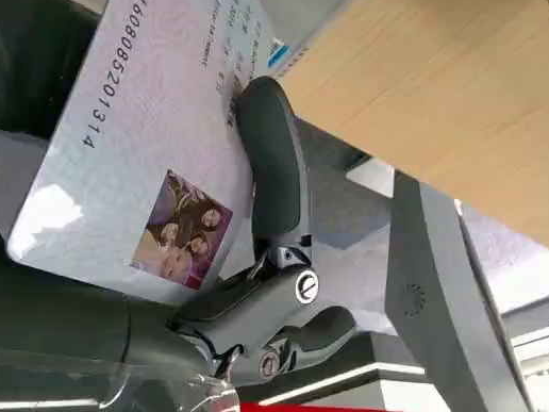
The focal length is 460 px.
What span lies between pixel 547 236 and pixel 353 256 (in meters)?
1.76

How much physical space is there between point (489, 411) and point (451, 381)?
0.354 feet

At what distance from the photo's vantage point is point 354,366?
3233mm

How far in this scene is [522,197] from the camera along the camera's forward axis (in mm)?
407

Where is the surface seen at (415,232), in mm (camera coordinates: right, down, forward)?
(413, 78, 1348)

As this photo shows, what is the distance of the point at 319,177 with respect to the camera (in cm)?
164.7

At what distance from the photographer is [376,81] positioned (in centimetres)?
26.8

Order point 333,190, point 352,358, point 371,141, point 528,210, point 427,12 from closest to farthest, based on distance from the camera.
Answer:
point 427,12, point 371,141, point 528,210, point 333,190, point 352,358

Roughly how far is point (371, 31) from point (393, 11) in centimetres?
1.4

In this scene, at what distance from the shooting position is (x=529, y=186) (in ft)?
1.30

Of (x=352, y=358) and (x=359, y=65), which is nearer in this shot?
(x=359, y=65)

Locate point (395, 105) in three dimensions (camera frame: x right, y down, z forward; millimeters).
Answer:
(76, -63, 288)

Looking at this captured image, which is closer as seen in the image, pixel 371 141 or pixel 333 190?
pixel 371 141

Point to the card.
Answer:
(143, 146)

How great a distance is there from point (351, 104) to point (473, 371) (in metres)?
1.04

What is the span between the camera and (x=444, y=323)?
119.4 cm

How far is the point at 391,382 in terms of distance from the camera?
3.15 metres

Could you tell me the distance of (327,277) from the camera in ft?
7.89
